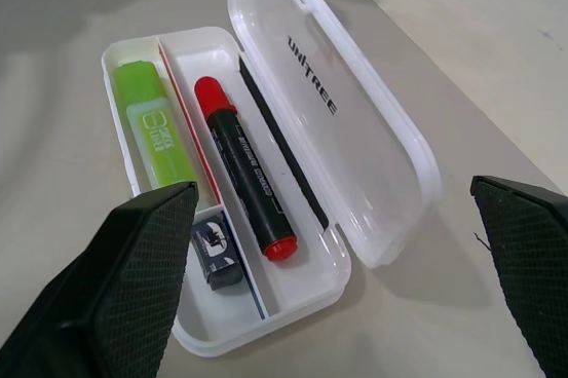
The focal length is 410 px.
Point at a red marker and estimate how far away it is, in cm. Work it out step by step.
Pixel: (242, 168)
Endpoints: (229, 175), (258, 161)
Size in the image = sqrt((258 - 229)**2 + (175 - 161)**2) = 32 px
Physical size ~ 1.7 cm
Distance from the camera = focal length * physical size / size in the image = 410 * 1.7 / 32 = 21.8 cm
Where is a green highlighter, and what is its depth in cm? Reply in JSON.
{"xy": [154, 124], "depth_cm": 22.2}
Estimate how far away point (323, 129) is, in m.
0.205
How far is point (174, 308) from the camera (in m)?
0.085
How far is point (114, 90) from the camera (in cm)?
23.6
